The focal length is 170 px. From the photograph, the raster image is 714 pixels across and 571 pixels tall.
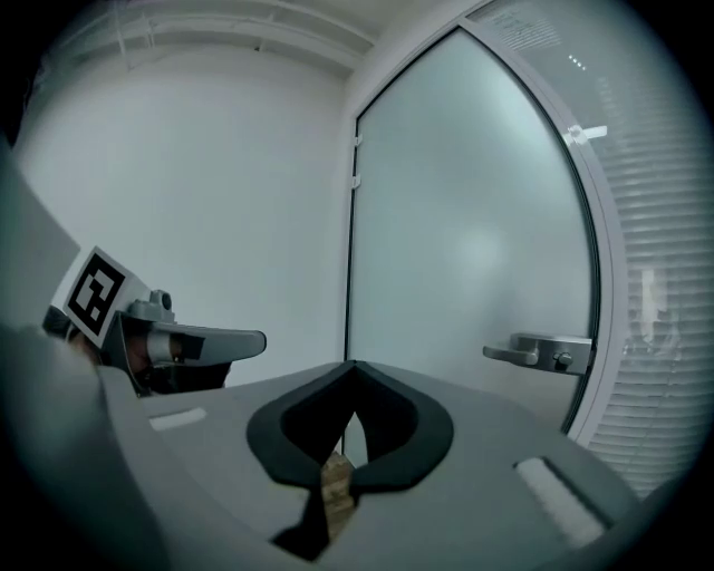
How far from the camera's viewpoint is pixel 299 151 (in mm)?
867

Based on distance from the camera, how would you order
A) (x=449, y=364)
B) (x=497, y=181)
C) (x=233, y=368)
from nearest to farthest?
(x=497, y=181) < (x=449, y=364) < (x=233, y=368)

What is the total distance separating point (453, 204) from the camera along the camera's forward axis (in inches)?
15.99

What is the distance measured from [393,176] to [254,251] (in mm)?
734

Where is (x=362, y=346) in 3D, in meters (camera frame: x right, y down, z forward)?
(0.018, 0.292, 0.734)

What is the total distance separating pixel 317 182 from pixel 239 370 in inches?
44.48

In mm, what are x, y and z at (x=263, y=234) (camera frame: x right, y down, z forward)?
(-484, -243, 785)

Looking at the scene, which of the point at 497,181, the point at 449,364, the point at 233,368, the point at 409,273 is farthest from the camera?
the point at 233,368

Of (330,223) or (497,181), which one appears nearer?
(497,181)

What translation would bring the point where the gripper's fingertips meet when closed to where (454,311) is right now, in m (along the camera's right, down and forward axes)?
(0.257, 0.024, 0.291)

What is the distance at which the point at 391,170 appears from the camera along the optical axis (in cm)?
62.5

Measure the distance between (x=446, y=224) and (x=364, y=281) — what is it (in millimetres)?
420

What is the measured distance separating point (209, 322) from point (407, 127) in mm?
1264

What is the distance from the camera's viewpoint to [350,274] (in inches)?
33.12

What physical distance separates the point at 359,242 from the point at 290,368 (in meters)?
0.75

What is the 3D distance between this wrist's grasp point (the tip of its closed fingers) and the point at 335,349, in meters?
0.83

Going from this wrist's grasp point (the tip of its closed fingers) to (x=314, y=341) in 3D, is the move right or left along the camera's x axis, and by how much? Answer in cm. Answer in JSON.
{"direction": "left", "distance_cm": 22.6}

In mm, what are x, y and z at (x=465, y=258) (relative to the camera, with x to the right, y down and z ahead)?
(271, -60, 379)

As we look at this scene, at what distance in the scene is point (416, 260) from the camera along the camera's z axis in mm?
515

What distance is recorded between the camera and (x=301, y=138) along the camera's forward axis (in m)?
0.87

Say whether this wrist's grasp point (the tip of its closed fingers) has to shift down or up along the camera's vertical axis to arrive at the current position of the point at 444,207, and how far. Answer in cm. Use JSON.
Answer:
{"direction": "up", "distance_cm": 26.5}

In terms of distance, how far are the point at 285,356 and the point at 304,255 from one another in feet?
1.77

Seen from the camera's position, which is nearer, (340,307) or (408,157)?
(408,157)

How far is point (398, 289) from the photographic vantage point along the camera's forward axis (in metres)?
0.57

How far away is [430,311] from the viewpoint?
46.1cm

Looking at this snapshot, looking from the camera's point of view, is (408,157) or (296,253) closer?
(408,157)

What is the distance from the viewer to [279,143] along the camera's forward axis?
0.82m
